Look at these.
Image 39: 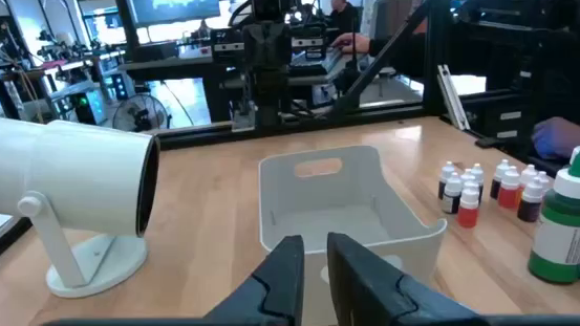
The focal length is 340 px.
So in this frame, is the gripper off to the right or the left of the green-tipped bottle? left
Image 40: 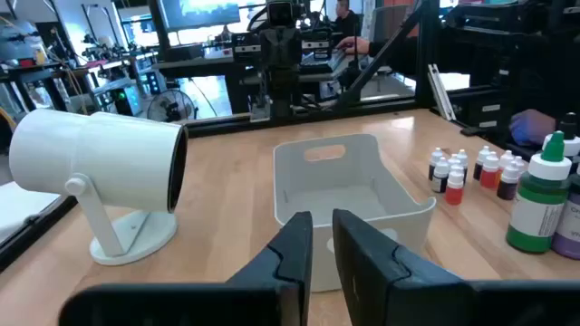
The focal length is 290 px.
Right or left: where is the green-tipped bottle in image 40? right
